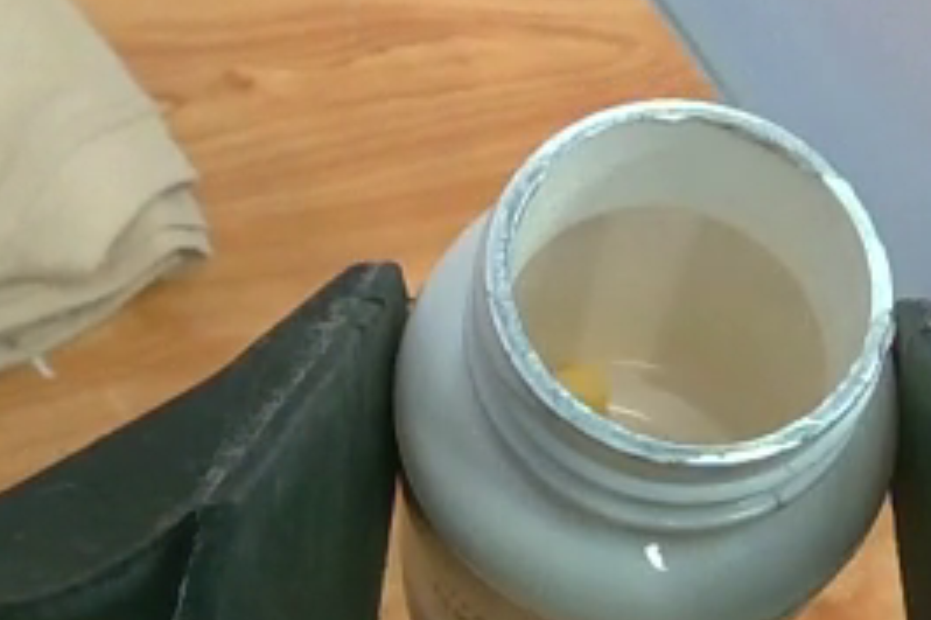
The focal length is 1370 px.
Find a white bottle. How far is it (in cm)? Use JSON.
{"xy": [645, 359], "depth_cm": 14.4}
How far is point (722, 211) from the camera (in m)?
0.129
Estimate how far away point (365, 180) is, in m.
0.475
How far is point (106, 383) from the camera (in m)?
0.360
